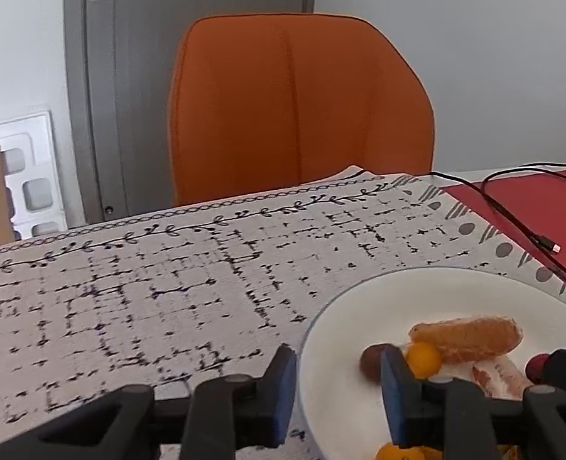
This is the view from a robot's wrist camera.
Of the spot at pixel column 57, row 66 and the spot at pixel column 221, row 345, the lower depth value goes to the spot at pixel column 221, row 345.
The camera sees the spot at pixel column 144, row 266 at a depth of 37 cm.
Comparing the spot at pixel column 69, row 254 and the spot at pixel column 262, row 196, the smaller distance from the camera belongs to the spot at pixel column 69, row 254.
Of the spot at pixel column 490, row 112 and the spot at pixel column 148, row 104, the one sitting further away is the spot at pixel column 148, row 104.
